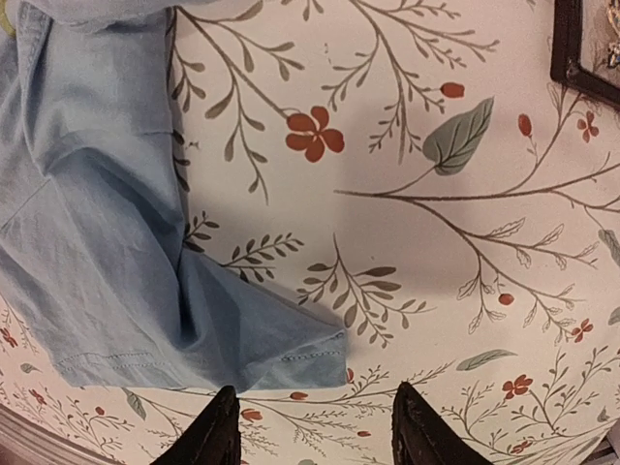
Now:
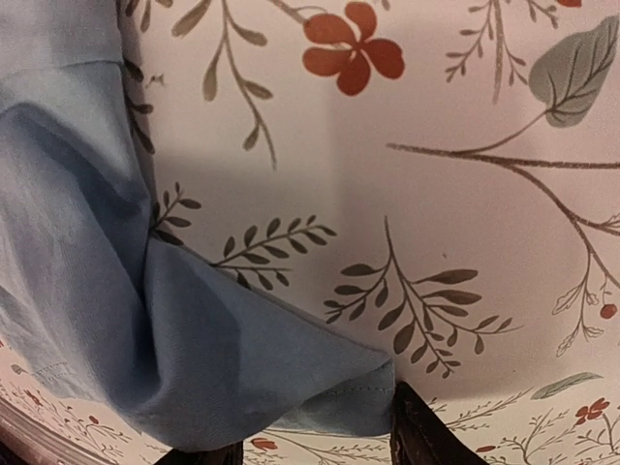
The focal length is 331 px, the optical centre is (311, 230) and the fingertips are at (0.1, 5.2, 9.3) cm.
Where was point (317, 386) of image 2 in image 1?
[292, 349]
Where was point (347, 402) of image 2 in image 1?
[313, 363]
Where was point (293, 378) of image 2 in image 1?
[275, 343]
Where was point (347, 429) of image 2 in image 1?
[314, 384]
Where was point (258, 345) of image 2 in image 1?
[251, 321]
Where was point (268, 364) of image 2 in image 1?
[259, 334]
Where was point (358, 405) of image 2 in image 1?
[322, 365]
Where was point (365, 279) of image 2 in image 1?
[322, 273]
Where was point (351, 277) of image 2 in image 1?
[313, 272]
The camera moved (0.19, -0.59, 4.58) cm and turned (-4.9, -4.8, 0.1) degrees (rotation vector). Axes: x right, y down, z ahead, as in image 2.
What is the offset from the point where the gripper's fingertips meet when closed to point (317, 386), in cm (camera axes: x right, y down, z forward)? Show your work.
In image 1: (292, 349)
Lens distortion: too large to triangulate
Depth by eye ≈ 7.7 cm
Right of the camera ≈ 0.2 cm
Down from the camera ≈ 3.9 cm
Offset = (right, down, depth) - fingertips = (0.2, 3.9, 7.7) - (0.1, 5.2, 9.3) = (0.1, -1.3, -1.6) cm
Would closing now pinch that exact spot? no
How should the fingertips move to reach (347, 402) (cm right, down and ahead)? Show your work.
In image 1: (313, 363)
Lens distortion: too large to triangulate
Depth by eye ≈ 8.7 cm
Right of the camera ≈ 1.0 cm
Down from the camera ≈ 5.0 cm
Offset = (right, down, depth) - fingertips = (1.0, 5.0, 8.7) - (0.1, 5.2, 9.3) = (0.9, -0.2, -0.6) cm
Would closing now pinch that exact spot? yes
